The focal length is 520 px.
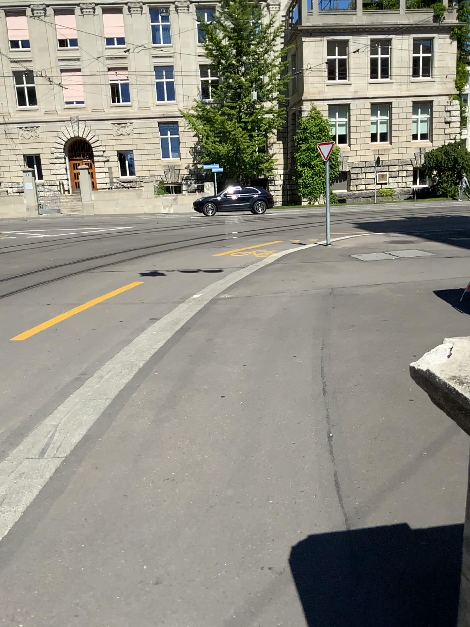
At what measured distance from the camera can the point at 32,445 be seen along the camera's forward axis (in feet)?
10.1

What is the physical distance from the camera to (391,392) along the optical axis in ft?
11.4

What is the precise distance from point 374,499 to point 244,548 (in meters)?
0.65

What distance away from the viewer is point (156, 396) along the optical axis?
3.69 metres

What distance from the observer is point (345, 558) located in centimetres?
198

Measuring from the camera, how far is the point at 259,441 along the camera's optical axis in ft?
9.63

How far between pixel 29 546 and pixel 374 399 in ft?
7.14

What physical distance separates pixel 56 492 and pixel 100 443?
0.50 metres

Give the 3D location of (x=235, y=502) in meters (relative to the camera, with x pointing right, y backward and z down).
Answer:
(0.00, -2.37, 0.86)

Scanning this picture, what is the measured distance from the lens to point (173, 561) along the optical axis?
202 cm

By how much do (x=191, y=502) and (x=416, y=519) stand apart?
984mm

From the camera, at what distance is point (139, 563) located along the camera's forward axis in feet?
6.62

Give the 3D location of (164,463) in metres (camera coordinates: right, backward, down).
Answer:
(-0.38, -2.78, 0.81)

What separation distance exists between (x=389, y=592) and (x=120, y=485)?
1.37m

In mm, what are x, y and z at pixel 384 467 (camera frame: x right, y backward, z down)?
(734, -2578, 772)

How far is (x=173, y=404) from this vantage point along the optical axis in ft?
11.6

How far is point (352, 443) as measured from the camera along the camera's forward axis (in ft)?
9.32
